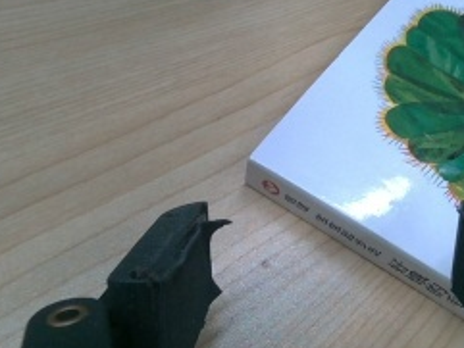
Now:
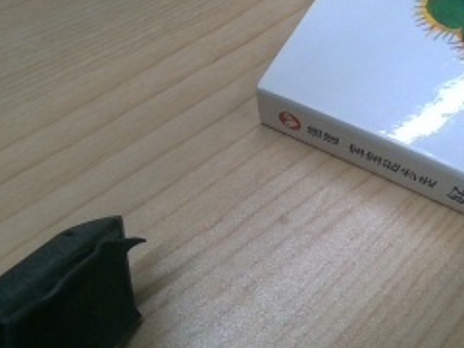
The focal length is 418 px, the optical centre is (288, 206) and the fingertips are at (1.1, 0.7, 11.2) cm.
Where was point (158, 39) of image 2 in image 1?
[169, 93]
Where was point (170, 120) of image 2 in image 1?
[176, 167]
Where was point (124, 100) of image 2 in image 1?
[137, 145]
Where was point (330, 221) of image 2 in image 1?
[300, 270]
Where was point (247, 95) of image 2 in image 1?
[242, 154]
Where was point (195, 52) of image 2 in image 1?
[201, 109]
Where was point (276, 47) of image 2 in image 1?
[269, 119]
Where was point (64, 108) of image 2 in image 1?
[83, 145]
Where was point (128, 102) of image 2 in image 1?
[140, 147]
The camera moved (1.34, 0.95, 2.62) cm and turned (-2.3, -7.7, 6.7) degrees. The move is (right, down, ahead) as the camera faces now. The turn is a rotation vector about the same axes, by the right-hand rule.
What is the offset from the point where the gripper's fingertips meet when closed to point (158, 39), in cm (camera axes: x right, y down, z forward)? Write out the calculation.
Match in image 1: (169, 93)
Lens distortion: small
Without the rotation = (169, 93) rotated by (2.3, 7.7, -6.7) degrees = (214, 90)
Disparity in x = 214 - 158 = 56 px
Pixels from centre = 214 - 288 = -74 px
Depth = (focal length * move right - pixels from centre * move ahead) / disparity = (418 * 1.34 - (-74) * 2.62) / 56 = (560.12 - (-193.88)) / 56 = 754 / 56 = 13.5 cm
Right of the camera = (x - centre x) * depth / focal length = (158 - 288) * 13.5 / 418 = -4.2 cm
Down from the camera = (y - centre y) * depth / focal length = (39 - 206) * 13.5 / 418 = -5.4 cm
Offset = (right, down, depth) - fingertips = (-4.2, -5.4, 13.5) - (1.1, 0.7, 11.2) = (-5.3, -6.1, 2.3) cm
Would the fingertips close on that exact spot? no
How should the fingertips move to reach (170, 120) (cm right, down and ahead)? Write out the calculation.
Match in image 1: (176, 167)
Lens distortion: small
Without the rotation = (176, 167) rotated by (2.3, 7.7, -6.7) degrees = (229, 161)
Disparity in x = 229 - 170 = 59 px
Pixels from centre = 229 - 288 = -59 px
Depth = (focal length * move right - pixels from centre * move ahead) / disparity = (418 * 1.34 - (-59) * 2.62) / 59 = (560.12 - (-154.58)) / 59 = 714.7 / 59 = 12.1 cm
Right of the camera = (x - centre x) * depth / focal length = (170 - 288) * 12.1 / 418 = -3.4 cm
Down from the camera = (y - centre y) * depth / focal length = (120 - 206) * 12.1 / 418 = -2.5 cm
Offset = (right, down, depth) - fingertips = (-3.4, -2.5, 12.1) - (1.1, 0.7, 11.2) = (-4.5, -3.2, 0.9) cm
Would the fingertips close on that exact spot? no
